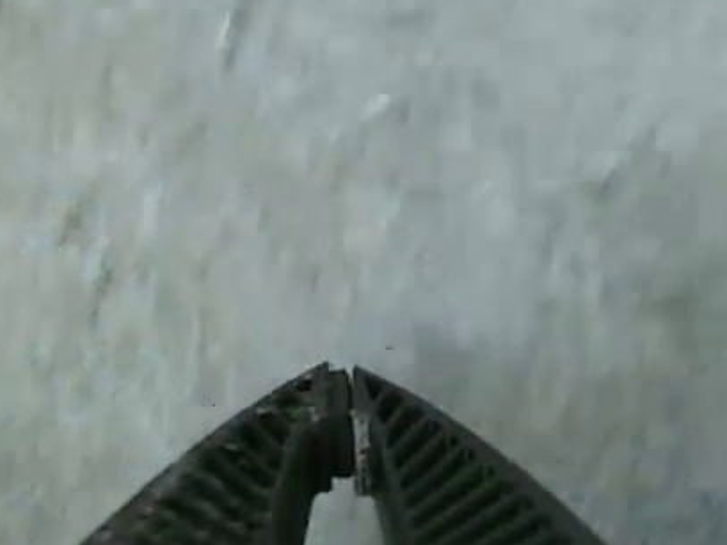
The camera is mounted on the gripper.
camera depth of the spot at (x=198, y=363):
16 centimetres.
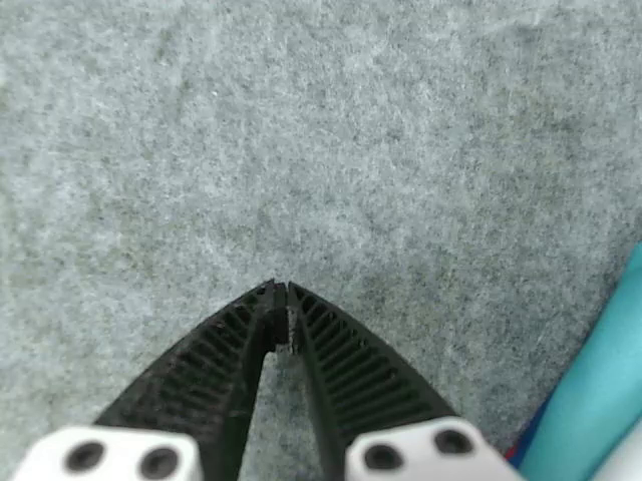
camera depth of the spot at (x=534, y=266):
15 centimetres.
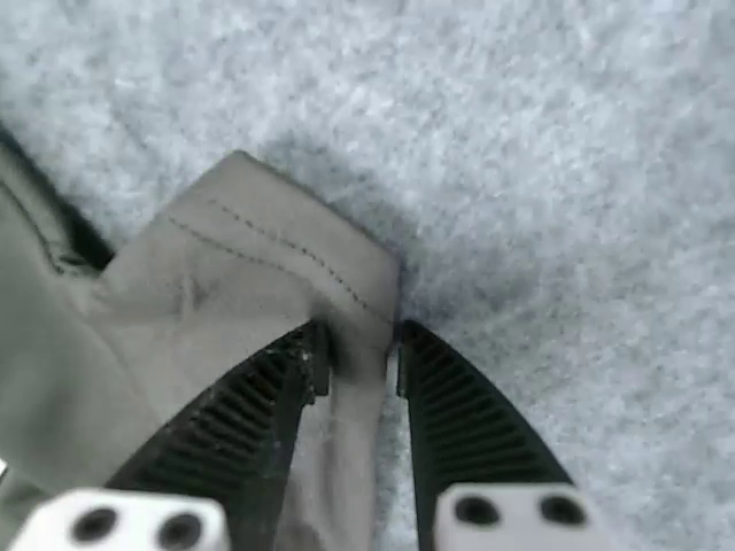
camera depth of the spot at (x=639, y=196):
10 centimetres.
